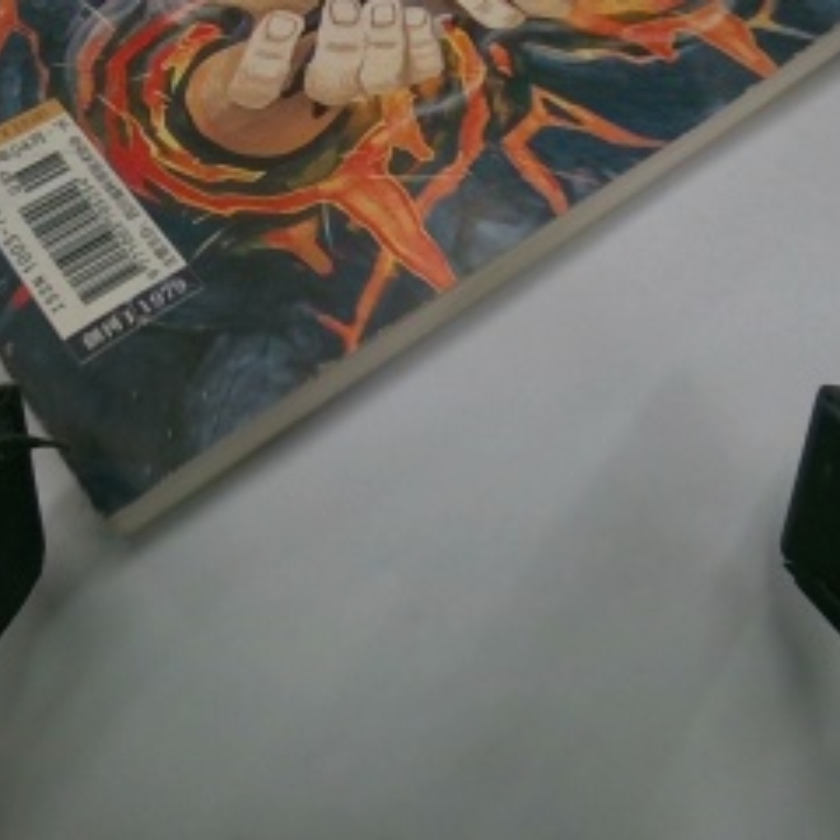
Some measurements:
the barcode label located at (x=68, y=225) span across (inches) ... 0.8
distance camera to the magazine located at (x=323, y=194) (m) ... 0.120
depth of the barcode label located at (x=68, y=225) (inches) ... 4.6
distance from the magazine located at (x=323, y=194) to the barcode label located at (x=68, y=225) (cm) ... 4.0
